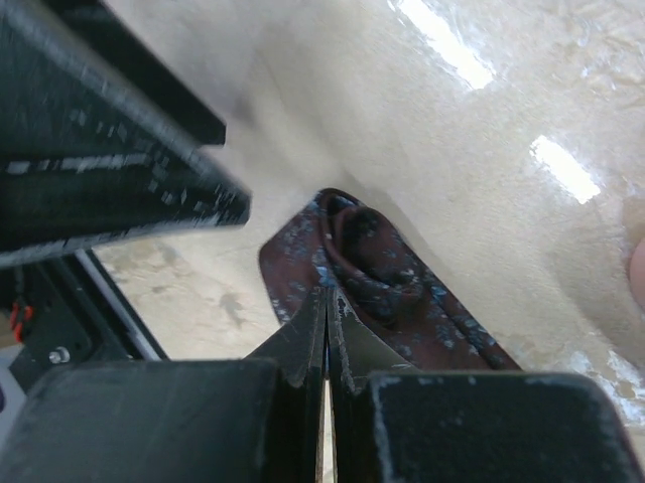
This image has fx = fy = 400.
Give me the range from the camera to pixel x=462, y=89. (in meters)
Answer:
0.18 meters
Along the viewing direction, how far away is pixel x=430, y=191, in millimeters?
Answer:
191 millimeters
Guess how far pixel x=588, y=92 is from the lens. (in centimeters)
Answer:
16 centimeters
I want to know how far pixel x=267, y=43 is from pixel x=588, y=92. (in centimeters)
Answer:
15 centimeters
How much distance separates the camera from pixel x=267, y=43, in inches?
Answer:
8 inches
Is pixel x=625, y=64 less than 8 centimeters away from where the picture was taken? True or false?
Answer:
false
